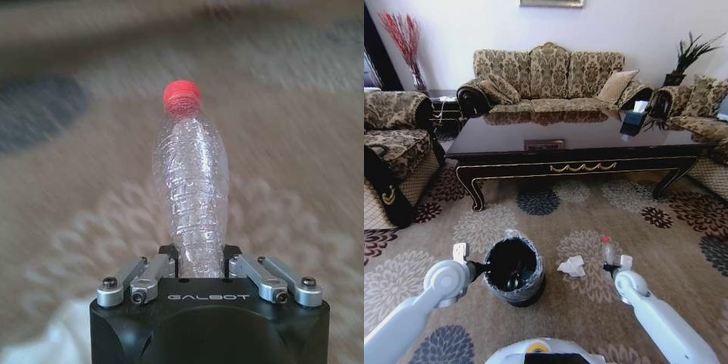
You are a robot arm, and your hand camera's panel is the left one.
1. Okay, point (78, 35) versus point (157, 98): which one's closer to the camera?
point (157, 98)
2. Guess how far point (49, 201) is from the lens. A rough figure will do.
49 centimeters
3. please estimate depth for point (110, 98)
A rough figure will do.
72 centimeters
4. I want to know how far point (275, 198) is from the camera. A rough figure will do.
46 centimeters
5. In this picture, how far from the camera is point (267, 180)? A rough figure will do.
49 centimeters
6. Q: distance between point (157, 98) and point (49, 201)? A rough figure will do.
36 centimeters
